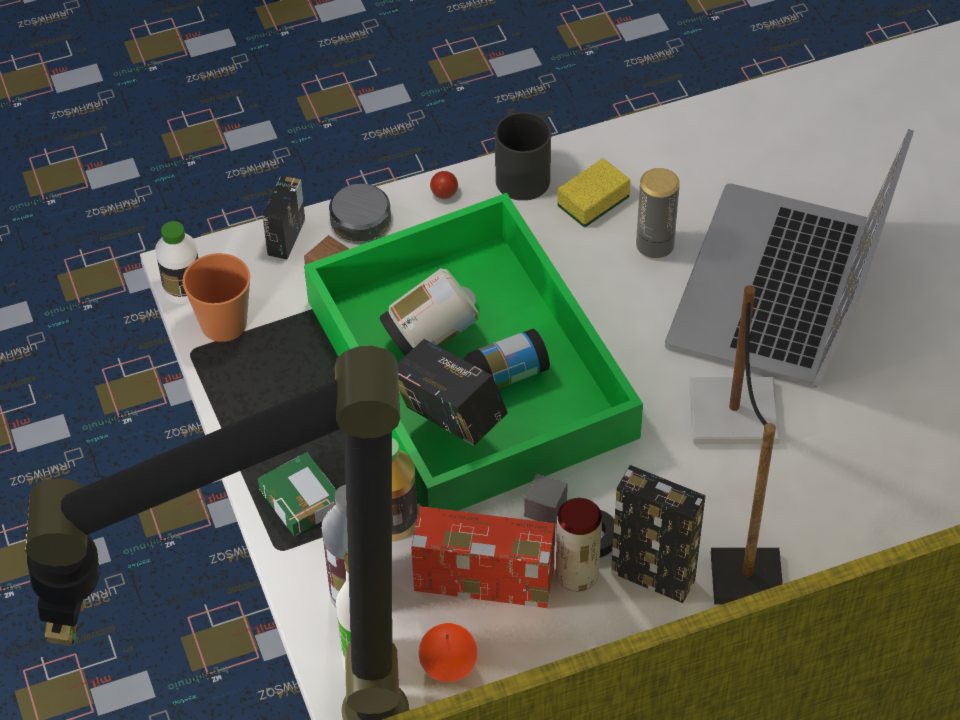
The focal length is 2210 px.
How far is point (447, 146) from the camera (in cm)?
415.2
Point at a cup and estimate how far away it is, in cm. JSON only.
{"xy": [219, 295], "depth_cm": 299.1}
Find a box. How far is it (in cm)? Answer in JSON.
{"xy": [298, 493], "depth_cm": 278.5}
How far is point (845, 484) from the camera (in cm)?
281.7
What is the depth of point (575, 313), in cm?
289.8
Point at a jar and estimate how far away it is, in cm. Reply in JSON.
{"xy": [430, 313], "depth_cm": 287.6}
